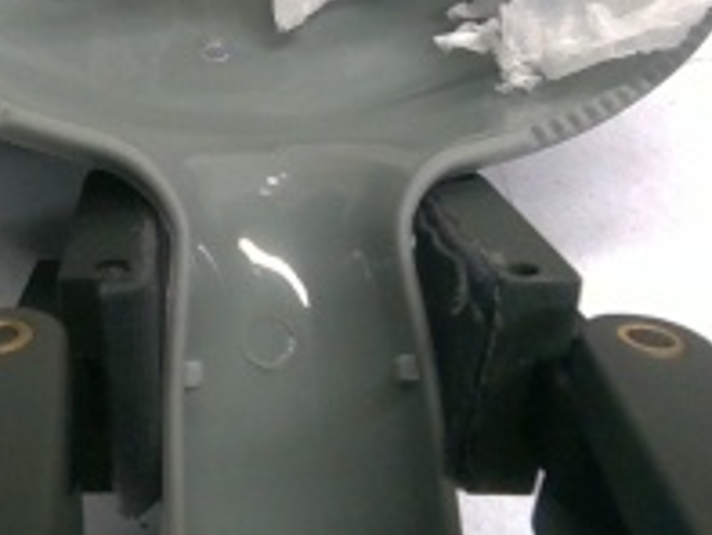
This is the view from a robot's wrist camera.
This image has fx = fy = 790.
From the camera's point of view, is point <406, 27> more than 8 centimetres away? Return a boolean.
true
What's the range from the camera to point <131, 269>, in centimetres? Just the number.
7
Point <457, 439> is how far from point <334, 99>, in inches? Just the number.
2
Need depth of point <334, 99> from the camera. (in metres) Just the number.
0.11
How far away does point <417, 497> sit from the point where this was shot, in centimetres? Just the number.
8
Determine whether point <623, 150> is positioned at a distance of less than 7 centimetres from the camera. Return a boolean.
false
